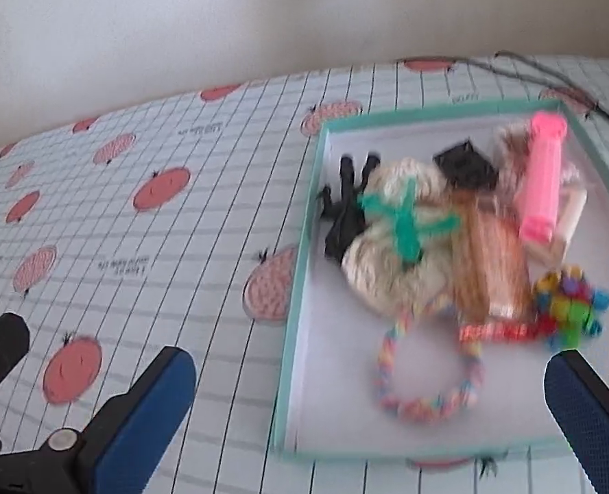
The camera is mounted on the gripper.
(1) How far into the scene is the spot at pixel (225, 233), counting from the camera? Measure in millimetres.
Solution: ~356 millimetres
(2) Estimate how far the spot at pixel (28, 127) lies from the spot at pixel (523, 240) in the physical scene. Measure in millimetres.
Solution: ~1018 millimetres
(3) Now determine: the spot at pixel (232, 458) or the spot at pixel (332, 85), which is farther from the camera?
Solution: The spot at pixel (332, 85)
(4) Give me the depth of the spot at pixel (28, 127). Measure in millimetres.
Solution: ~811 millimetres
